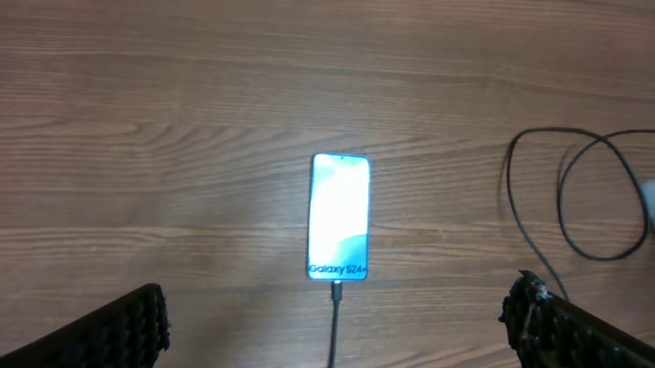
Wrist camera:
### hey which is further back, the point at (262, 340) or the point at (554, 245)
The point at (554, 245)

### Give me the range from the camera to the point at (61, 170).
Around 0.371 m

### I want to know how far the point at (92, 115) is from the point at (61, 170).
Around 0.071 m

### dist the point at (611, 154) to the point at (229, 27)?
Around 0.614 m

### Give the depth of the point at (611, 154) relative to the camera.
Around 0.529 m

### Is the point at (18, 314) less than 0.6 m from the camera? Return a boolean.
True

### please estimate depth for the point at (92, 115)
Around 0.386 m

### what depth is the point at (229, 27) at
Around 0.435 m

